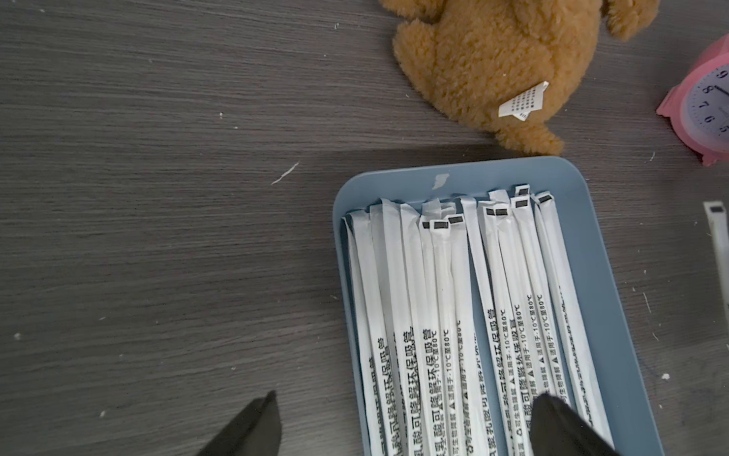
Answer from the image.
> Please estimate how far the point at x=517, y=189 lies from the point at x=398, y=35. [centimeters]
14.3 centimeters
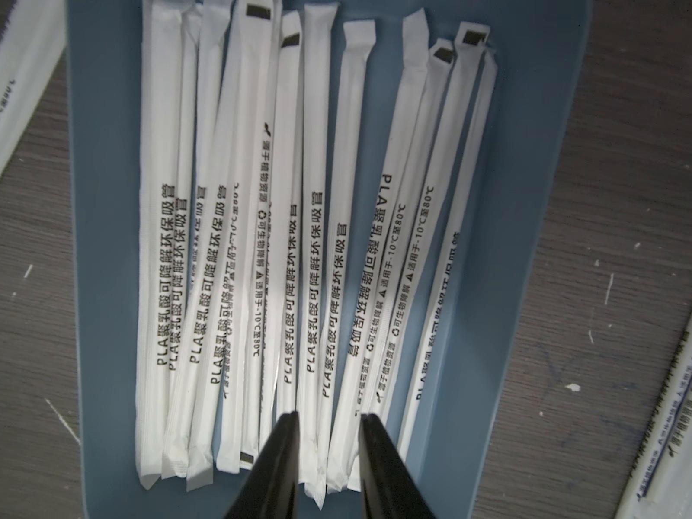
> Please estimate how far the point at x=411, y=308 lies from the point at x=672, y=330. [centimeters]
14.5 centimeters
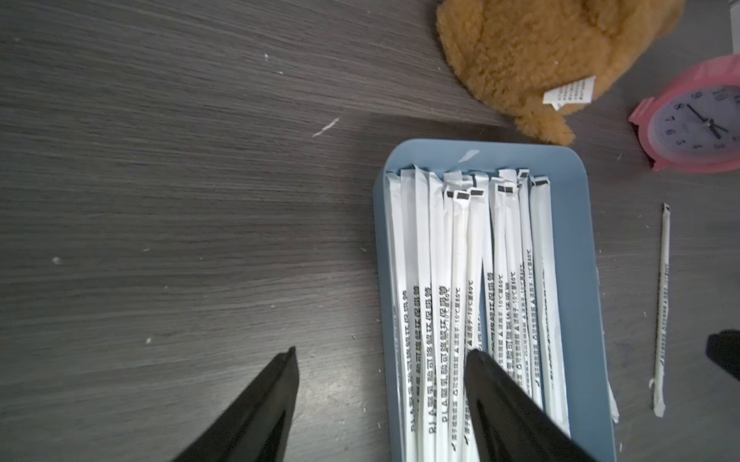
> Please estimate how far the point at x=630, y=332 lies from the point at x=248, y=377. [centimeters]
39.5 centimeters
